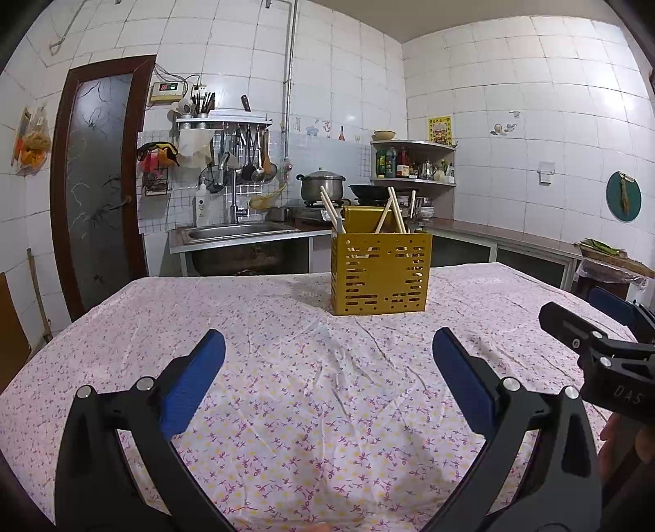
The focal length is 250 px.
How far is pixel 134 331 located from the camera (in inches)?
11.10

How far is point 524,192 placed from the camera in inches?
56.24

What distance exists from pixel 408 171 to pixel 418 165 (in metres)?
0.15

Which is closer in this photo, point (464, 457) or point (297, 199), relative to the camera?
point (464, 457)

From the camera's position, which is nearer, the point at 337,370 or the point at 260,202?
the point at 337,370

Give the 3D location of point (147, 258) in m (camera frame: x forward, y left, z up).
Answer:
(1.199, 1.040, 0.015)

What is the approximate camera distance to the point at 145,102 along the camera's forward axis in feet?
3.11

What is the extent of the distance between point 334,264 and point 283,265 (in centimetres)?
90.7

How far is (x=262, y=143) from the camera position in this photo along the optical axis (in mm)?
1382

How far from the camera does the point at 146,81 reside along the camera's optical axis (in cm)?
89.4

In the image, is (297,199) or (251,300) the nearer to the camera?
(251,300)

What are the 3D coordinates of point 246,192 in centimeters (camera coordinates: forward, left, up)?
(143.4, 48.5, 41.5)

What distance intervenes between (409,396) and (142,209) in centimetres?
150.6

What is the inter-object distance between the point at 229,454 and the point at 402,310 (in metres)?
0.33

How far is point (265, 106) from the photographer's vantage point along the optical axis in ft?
4.58

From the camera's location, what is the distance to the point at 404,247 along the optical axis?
0.37m

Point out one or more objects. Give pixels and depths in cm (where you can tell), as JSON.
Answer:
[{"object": "yellow perforated utensil holder", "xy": [381, 274], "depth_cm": 37.3}, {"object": "door", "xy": [98, 184]}, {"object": "sink", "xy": [242, 231]}, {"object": "pot", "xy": [321, 186]}, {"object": "pink flowered cloth", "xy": [311, 393], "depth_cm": 22.2}]

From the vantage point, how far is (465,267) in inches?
24.18
